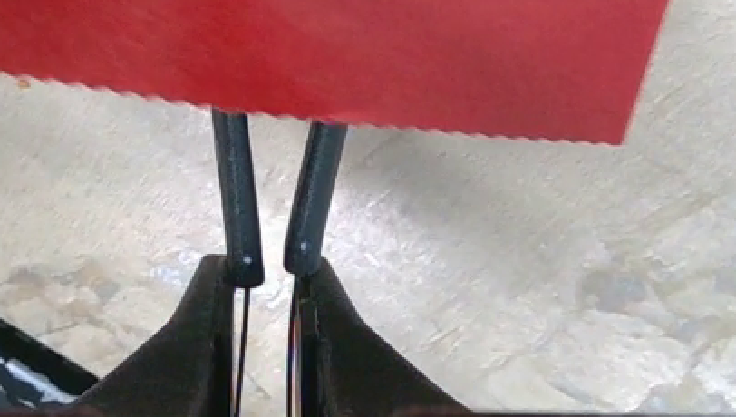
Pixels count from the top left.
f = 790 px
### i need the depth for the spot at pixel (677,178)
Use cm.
19.1 cm.

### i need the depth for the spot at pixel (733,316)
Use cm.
20.7 cm.

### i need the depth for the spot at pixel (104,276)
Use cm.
19.8 cm.

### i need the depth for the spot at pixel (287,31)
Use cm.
16.9 cm.

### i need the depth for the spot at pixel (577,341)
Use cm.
20.9 cm.

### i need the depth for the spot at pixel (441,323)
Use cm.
20.6 cm.

